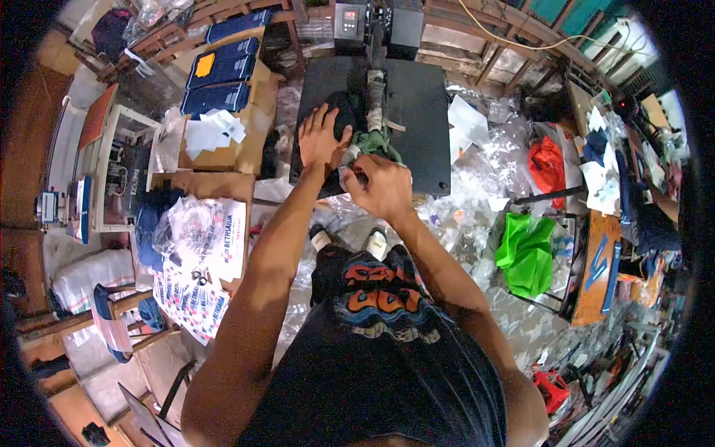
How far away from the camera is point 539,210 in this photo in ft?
3.593

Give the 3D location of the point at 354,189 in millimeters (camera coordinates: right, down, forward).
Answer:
(13, -49, 407)

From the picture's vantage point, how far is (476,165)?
131.4 centimetres

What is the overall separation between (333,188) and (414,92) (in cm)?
34.9

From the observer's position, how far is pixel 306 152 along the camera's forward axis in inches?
19.09

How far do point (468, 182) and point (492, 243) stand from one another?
461 millimetres

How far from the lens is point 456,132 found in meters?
1.350

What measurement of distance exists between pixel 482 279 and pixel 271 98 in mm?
1873

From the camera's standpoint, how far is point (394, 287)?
0.447m

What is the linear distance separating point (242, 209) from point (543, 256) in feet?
5.747

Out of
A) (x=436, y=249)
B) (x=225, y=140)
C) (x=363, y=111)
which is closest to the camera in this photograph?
(x=436, y=249)

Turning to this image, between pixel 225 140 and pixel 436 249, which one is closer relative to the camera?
pixel 436 249

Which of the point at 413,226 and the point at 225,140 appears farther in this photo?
the point at 225,140

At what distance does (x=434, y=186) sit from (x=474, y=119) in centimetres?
125.7

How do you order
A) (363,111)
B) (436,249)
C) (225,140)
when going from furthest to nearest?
(225,140) → (363,111) → (436,249)

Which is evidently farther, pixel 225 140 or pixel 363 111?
pixel 225 140

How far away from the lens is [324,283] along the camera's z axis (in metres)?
0.525

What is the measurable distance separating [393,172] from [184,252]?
2.412 feet

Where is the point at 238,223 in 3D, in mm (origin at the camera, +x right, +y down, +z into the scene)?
(-350, 22, 683)

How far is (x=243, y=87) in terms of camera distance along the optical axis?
800 mm

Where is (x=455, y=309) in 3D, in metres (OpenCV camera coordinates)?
(0.182, 0.155, 0.332)

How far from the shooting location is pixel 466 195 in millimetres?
1376

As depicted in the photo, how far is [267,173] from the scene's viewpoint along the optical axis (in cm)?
130.6
